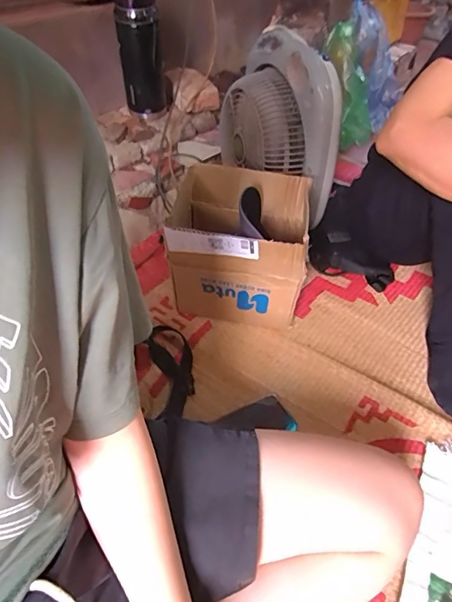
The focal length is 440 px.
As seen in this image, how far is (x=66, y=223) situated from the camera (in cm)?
25.9

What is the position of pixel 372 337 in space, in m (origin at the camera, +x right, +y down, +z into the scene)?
(0.282, 0.070, 0.841)

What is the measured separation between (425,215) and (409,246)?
0.08 metres

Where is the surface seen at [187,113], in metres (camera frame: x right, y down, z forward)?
(-0.097, -0.476, 1.112)

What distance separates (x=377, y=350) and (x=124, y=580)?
590mm

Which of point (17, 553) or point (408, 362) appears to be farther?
point (408, 362)

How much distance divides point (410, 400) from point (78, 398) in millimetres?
572

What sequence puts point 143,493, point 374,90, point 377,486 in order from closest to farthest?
point 143,493, point 377,486, point 374,90

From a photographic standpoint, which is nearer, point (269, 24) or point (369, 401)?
point (369, 401)

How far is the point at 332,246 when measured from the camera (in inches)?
37.29

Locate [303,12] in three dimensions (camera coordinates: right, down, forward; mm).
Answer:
(232, -863, 1310)

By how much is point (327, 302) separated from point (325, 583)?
543 millimetres

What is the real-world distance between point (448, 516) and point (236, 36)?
1356 millimetres

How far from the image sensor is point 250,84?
35.71 inches

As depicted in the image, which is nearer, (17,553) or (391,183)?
(17,553)

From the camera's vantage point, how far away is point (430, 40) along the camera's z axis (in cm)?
217.0

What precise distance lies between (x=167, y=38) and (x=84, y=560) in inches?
46.48

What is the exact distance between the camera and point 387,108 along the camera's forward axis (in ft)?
4.62

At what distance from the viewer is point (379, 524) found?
463 mm

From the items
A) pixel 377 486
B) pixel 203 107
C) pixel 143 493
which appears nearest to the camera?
pixel 143 493

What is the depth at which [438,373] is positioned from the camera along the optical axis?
2.544 ft

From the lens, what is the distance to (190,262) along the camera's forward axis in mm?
743

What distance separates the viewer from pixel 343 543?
0.46 m
